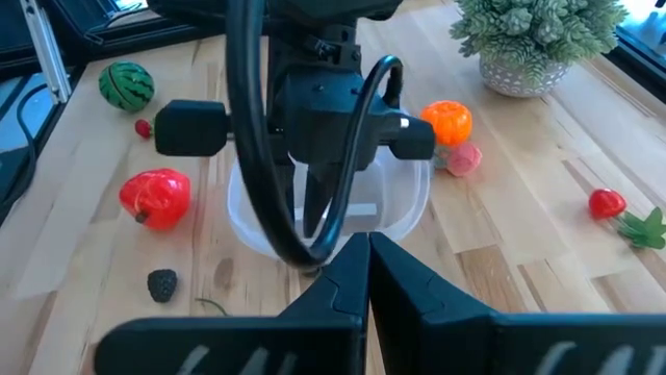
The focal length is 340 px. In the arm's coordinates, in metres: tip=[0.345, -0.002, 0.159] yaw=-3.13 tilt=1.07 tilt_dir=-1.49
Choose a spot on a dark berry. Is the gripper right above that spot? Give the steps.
Dark berry: at (162, 277)
Going straight down, the gripper lands at: (386, 369)
Error right in the picture ≈ -0.181 m
Error up in the picture ≈ 0.069 m
Picture right, in the arm's axes = (cos(yaw), sin(yaw)) = (cos(-3.13), sin(-3.13)) = (-1.000, -0.012)
Picture up, in the arm's axes = (-sin(yaw), cos(yaw)) = (0.012, -1.000)
Move = error right × picture right + error up × picture up = -0.181 × (-1.000, -0.012) + 0.069 × (0.012, -1.000) = (0.182, -0.067) m
New position = tip + move = (0.345, -0.002) + (0.182, -0.067) = (0.527, -0.069) m
Distance to move = √(0.182² + (-0.067)²) = 0.194 m
Lined up (within 0.02 m)? 0.194 ≥ 0.02, so no
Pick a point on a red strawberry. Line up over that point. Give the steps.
Red strawberry: at (142, 125)
Going straight down, the gripper lands at: (386, 369)
Error right in the picture ≈ -0.283 m
Error up in the picture ≈ 0.278 m
Picture right, in the arm's axes = (cos(yaw), sin(yaw)) = (cos(-3.13), sin(-3.13)) = (-1.000, -0.012)
Picture up, in the arm's axes = (-sin(yaw), cos(yaw)) = (0.012, -1.000)
Move = error right × picture right + error up × picture up = -0.283 × (-1.000, -0.012) + 0.278 × (0.012, -1.000) = (0.286, -0.275) m
New position = tip + move = (0.345, -0.002) + (0.286, -0.275) = (0.631, -0.277) m
Distance to move = √(0.286² + (-0.275)²) = 0.397 m
Lined up before moving (within 0.02 m)? 0.397 ≥ 0.02, so no
